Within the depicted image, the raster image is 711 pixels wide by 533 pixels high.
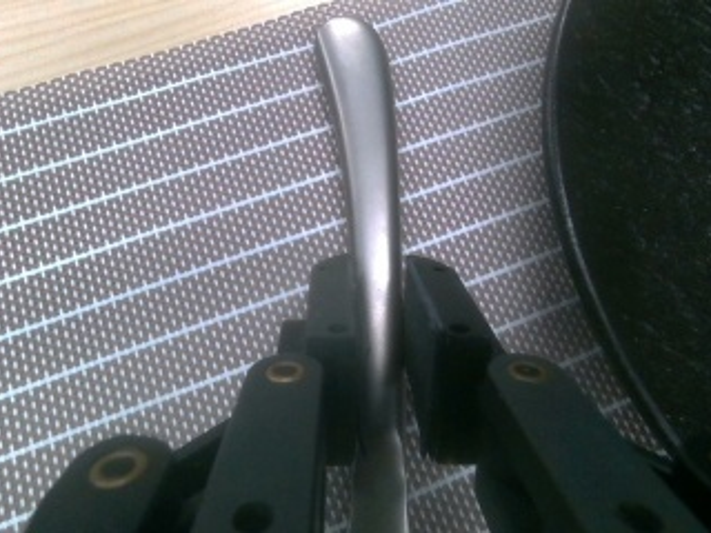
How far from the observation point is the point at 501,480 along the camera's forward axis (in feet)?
0.231

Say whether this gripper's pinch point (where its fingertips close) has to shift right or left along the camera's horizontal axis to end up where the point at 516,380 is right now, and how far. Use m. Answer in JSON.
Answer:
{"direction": "right", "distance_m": 0.018}

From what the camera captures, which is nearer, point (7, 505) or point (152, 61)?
point (7, 505)

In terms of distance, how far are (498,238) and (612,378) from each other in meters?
0.041

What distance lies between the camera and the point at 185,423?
102 mm

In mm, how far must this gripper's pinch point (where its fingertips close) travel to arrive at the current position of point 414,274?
23

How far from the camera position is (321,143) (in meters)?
0.119

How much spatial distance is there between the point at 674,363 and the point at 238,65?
0.121m

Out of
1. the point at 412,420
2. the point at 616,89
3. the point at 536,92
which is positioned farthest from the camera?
the point at 536,92

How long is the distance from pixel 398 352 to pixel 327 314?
19 mm

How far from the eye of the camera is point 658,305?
0.099 meters

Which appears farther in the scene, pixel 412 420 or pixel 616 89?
pixel 616 89

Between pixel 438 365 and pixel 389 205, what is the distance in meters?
0.038

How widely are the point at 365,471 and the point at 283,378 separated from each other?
0.091ft

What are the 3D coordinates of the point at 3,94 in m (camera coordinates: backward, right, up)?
(-0.118, -0.090, 0.044)

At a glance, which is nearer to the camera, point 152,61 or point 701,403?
point 701,403

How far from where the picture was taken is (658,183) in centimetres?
11.0

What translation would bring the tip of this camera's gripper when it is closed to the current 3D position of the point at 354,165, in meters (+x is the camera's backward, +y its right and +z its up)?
(0.006, -0.005, 0.029)

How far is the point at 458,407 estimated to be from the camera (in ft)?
0.255

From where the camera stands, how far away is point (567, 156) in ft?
0.332

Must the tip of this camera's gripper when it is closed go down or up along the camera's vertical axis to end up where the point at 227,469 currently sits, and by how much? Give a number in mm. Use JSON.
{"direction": "down", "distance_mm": 16}

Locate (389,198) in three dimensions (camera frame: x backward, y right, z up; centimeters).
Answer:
(-10.3, 0.7, 1.4)

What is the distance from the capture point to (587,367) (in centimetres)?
11.4

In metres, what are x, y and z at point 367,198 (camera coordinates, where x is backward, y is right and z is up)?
(-0.101, 0.002, 0.014)

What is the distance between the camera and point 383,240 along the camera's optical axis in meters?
0.096

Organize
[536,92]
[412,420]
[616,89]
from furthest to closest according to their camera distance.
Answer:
[536,92] → [616,89] → [412,420]

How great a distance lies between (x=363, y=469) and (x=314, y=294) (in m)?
0.032
